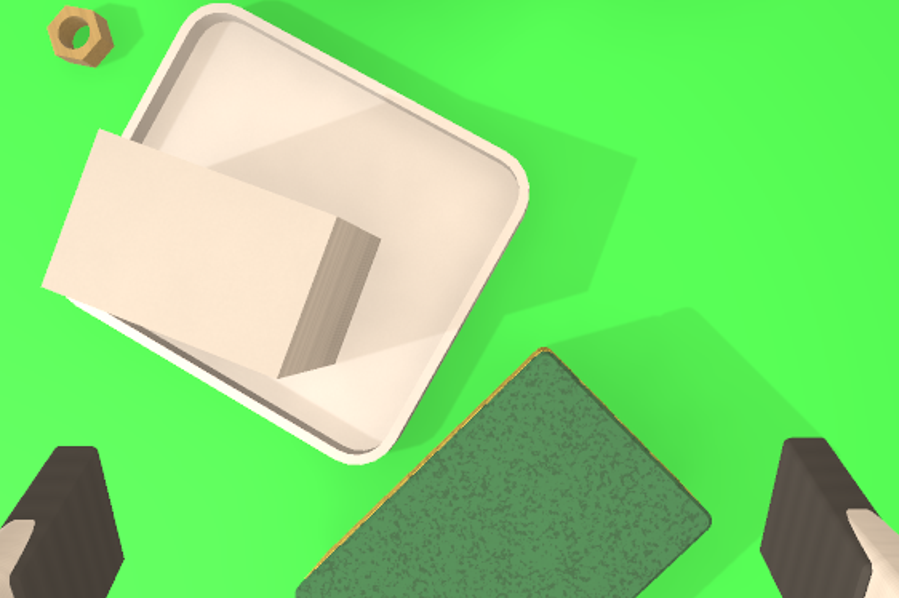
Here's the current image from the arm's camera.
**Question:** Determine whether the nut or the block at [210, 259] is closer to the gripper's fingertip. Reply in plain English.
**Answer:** Of the block at [210, 259] and the nut, the fingertips are closer to the block.

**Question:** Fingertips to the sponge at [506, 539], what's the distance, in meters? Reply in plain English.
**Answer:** Right now, the sponge at [506, 539] is 0.131 metres from the gripper tips.

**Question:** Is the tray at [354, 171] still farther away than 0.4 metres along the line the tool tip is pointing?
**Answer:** no

